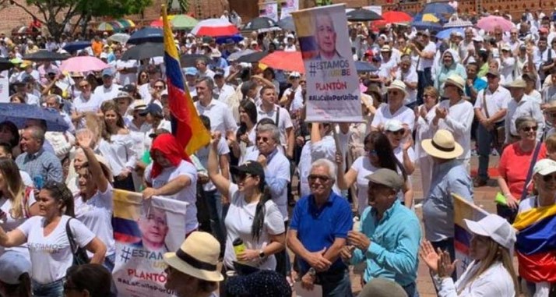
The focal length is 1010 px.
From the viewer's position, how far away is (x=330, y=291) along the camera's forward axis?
683cm

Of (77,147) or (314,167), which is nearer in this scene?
(314,167)

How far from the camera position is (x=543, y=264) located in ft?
22.3

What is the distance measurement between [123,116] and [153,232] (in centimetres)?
552

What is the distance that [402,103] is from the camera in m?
10.6

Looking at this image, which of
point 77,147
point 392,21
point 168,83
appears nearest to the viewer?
point 168,83

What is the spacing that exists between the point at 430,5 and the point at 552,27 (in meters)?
6.66

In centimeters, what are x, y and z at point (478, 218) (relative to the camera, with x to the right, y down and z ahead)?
(119, 41, 598)

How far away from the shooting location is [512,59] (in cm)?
1789

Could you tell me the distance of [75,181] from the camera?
8.55m

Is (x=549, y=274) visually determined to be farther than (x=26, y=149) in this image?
No

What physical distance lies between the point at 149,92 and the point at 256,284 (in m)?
11.4

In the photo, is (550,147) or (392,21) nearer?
(550,147)

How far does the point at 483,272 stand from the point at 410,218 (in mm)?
905

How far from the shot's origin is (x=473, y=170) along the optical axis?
14.8 metres

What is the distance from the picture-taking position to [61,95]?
1611 cm

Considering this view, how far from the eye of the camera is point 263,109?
1166 cm

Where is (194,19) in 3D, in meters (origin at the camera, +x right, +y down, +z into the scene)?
(-2.63, -4.04, 31.81)

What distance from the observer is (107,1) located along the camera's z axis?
44.7 metres

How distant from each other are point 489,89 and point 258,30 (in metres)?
19.1

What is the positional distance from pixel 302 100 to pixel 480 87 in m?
3.56

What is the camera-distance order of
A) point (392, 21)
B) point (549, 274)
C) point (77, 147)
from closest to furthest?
point (549, 274) < point (77, 147) < point (392, 21)

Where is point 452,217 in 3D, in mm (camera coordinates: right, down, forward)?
(1293, 515, 7523)
